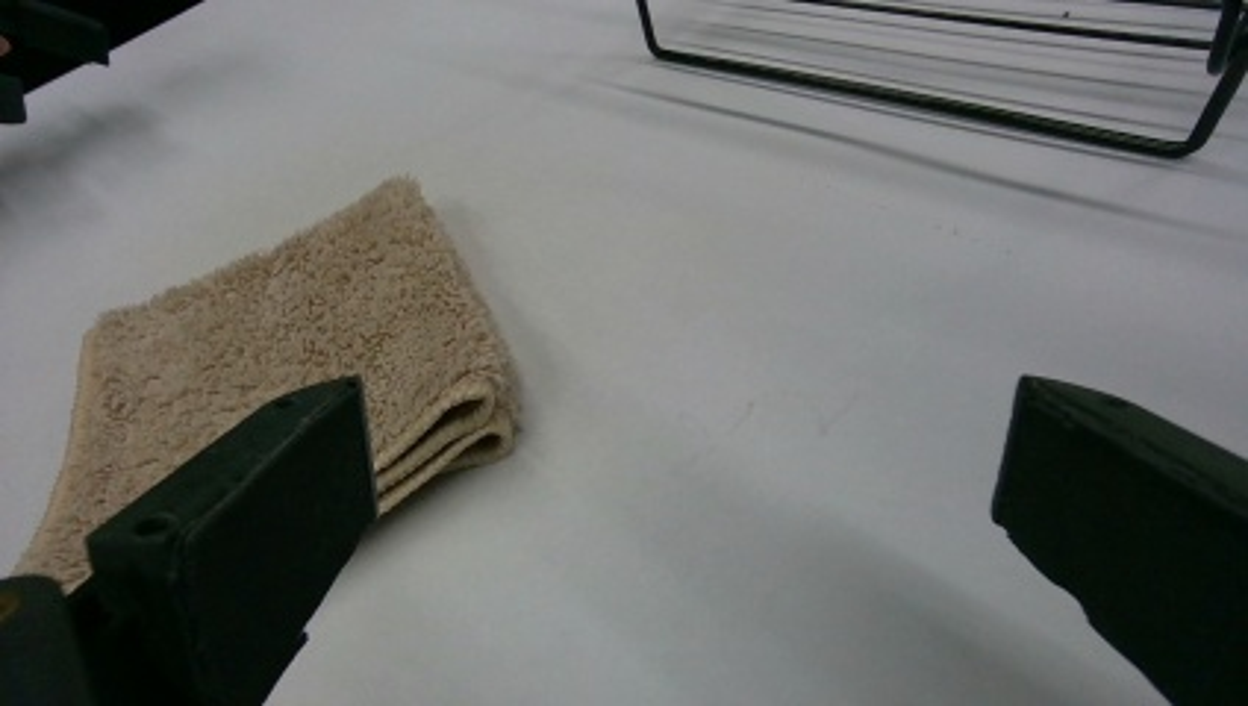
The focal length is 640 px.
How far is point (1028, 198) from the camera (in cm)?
18.3
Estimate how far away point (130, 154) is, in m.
0.363
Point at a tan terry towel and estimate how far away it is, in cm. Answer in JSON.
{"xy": [351, 301], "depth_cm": 20.5}
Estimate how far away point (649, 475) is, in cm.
15.7
